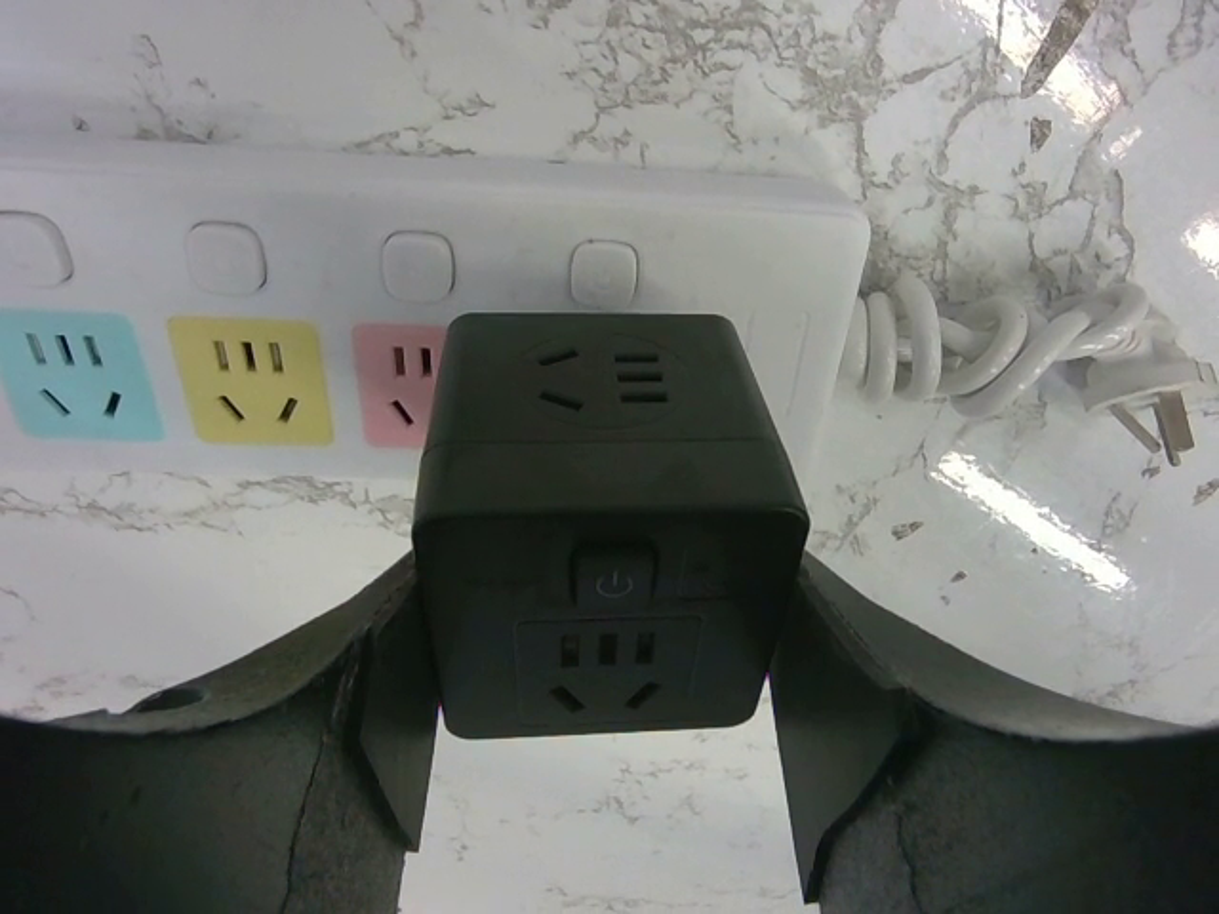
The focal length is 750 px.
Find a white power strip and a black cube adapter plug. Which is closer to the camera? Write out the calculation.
White power strip: at (231, 200), depth ≈ 15.7 cm
Black cube adapter plug: at (600, 429), depth ≈ 11.9 cm
Compare the depths: 11.9 < 15.7
Answer: black cube adapter plug
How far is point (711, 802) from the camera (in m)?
0.337
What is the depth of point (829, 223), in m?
0.167
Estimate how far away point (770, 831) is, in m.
0.353
